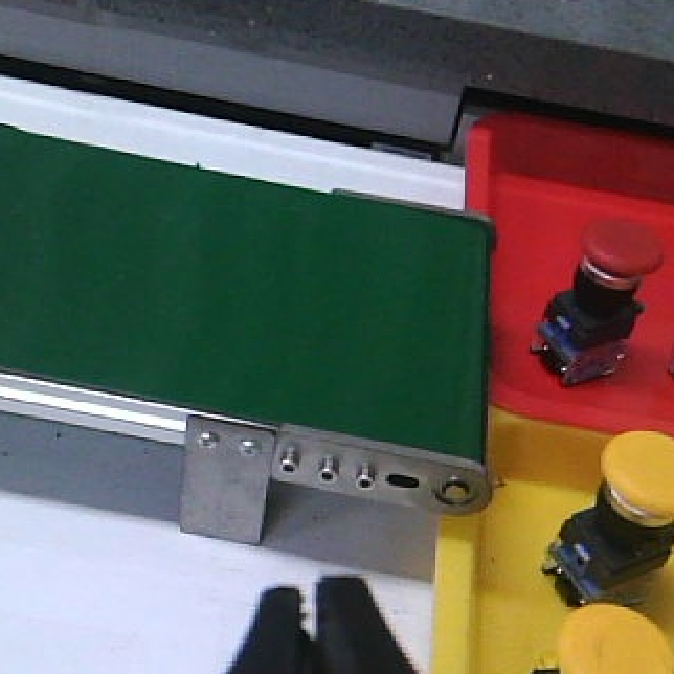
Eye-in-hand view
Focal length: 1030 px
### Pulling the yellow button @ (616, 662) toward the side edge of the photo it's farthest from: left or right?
left

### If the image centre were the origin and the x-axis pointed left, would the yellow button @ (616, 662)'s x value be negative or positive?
negative

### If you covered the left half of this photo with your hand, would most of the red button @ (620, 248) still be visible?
yes

